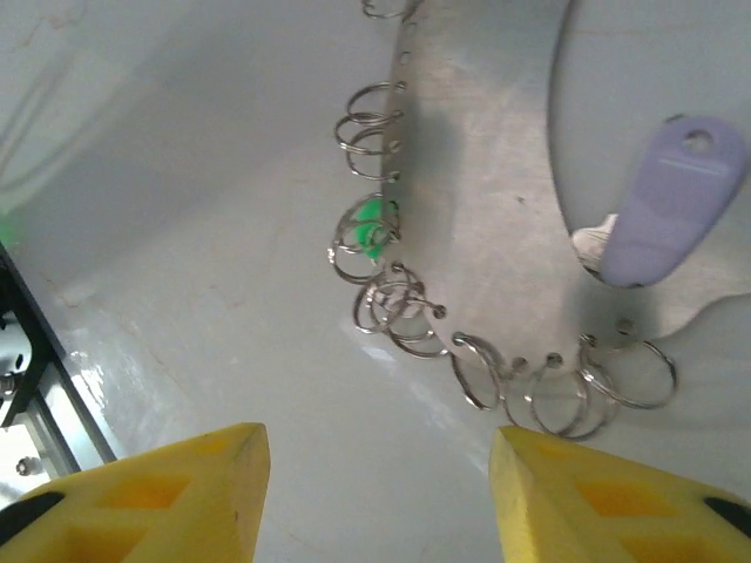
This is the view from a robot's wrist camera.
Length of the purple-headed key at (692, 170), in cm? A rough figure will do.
4 cm.
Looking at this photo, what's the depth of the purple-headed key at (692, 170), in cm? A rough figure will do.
11 cm.
